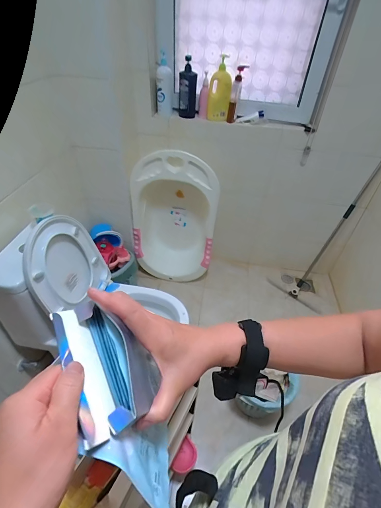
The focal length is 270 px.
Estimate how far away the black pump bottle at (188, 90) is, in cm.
140.2
